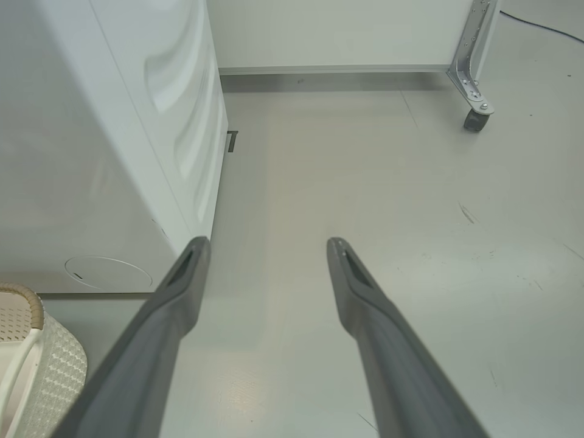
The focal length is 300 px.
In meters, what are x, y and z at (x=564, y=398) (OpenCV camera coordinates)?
(0.326, 0.215, 0.375)

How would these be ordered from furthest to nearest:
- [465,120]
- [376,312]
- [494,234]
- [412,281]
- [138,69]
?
1. [465,120]
2. [494,234]
3. [412,281]
4. [138,69]
5. [376,312]

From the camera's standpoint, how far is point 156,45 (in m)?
0.283

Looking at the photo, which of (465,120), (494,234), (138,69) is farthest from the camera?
(465,120)

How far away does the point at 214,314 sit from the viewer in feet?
1.388

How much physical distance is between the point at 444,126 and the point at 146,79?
673 mm

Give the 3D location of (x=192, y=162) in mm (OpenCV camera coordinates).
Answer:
(-135, -77, 392)

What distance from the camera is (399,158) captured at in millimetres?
650

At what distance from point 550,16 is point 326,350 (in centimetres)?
154.5

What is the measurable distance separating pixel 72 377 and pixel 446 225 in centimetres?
59.5

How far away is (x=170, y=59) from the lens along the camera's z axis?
12.62 inches

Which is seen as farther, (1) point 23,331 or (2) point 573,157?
(2) point 573,157

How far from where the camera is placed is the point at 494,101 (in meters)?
0.794

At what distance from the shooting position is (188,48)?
15.33 inches

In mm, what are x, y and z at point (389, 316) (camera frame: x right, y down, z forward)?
(24, 25, 78)

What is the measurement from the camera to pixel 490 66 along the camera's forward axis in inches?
36.01

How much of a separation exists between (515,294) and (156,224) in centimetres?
50.1

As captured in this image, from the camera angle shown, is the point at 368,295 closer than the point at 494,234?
Yes

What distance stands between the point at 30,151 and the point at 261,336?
1.100 ft

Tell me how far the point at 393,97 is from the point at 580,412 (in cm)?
70.0

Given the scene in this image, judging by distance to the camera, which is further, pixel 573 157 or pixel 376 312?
pixel 573 157

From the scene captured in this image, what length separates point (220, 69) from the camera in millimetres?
739

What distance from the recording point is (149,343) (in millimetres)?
61
